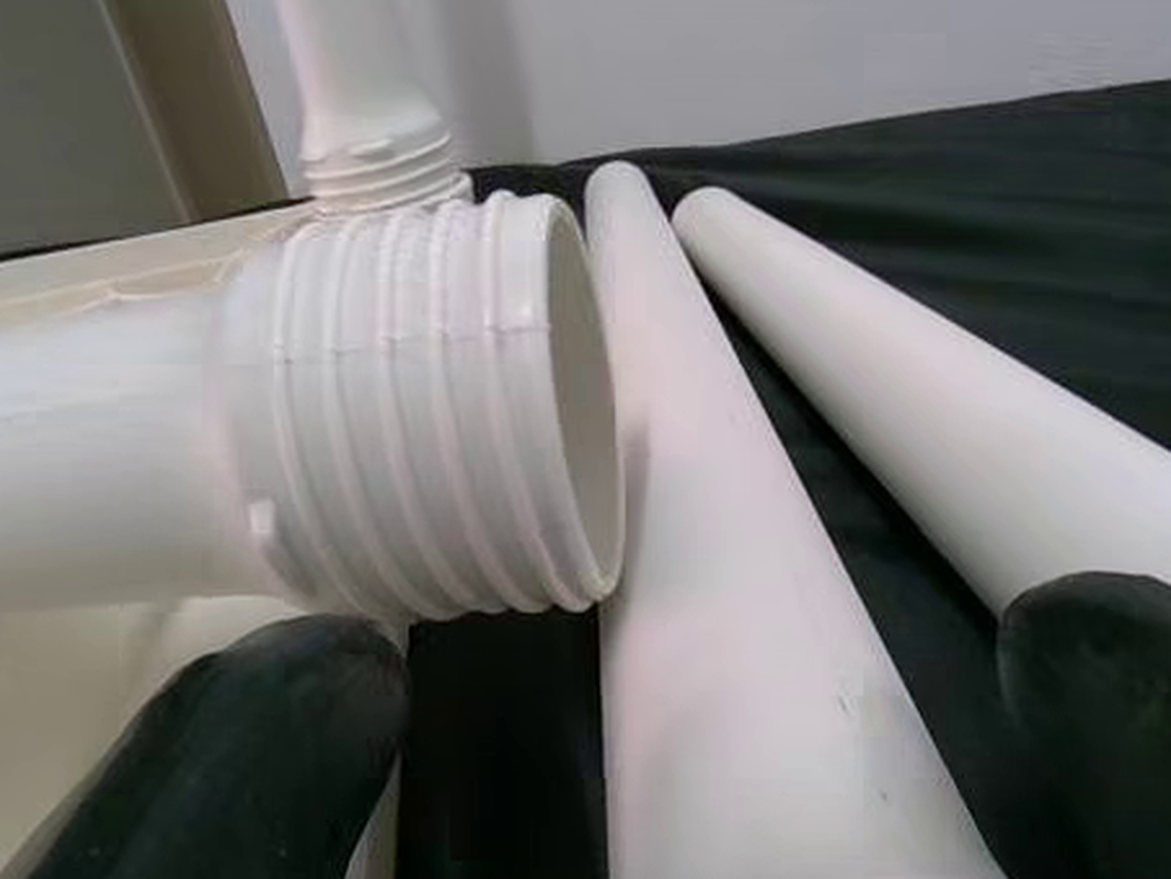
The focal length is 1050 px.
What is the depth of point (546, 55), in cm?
51.4
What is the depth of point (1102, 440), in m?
0.16
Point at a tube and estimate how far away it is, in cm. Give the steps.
Position in the image: (1032, 487)
Endpoints: (988, 603), (1101, 414)
Size in the image = sqrt((1101 - 988)**2 + (603 - 414)**2) = 220 px
True size ~ 3.5 cm
Depth = focal length * true size / size in the image = 1050 * 3.5 / 220 = 16.7 cm
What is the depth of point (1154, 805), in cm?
7.7
